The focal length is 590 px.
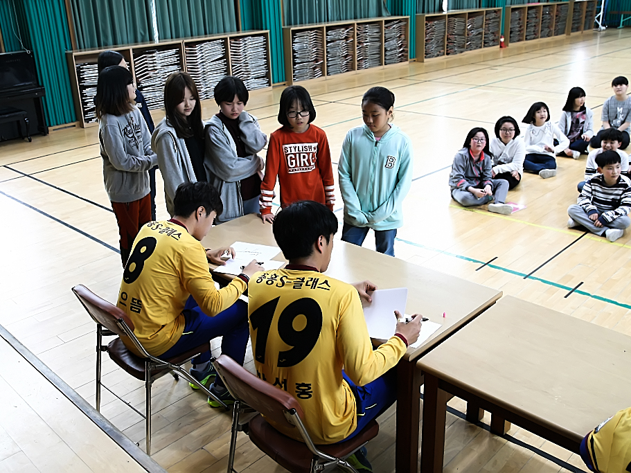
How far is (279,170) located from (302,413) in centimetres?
172

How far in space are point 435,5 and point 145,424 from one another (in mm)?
13389

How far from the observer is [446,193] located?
550 cm

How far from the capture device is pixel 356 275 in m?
2.47

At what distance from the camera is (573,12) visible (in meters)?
18.0

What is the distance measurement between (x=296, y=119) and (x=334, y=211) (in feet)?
6.63

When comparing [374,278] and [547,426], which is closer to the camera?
[547,426]

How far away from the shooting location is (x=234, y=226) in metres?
3.08

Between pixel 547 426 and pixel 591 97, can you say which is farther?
pixel 591 97

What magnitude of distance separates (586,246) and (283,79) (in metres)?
8.19

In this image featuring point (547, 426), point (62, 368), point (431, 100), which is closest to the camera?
point (547, 426)

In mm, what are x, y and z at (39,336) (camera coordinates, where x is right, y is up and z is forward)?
(-1577, -573, 3317)

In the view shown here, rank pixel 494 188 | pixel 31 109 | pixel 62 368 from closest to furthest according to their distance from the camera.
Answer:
pixel 62 368 < pixel 494 188 < pixel 31 109

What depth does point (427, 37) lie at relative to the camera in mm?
13604

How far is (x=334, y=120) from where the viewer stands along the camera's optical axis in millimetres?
8291

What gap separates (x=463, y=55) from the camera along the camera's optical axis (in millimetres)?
14326

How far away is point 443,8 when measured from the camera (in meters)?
14.2

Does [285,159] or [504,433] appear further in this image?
[285,159]

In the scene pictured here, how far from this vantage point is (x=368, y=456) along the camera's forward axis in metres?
2.40

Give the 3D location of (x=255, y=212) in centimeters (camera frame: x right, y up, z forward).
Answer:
(-35, 14, 344)

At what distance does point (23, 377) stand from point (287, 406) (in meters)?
1.87

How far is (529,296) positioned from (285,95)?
1891mm

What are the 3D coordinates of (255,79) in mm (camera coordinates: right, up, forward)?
(-1109, 2878, 10795)
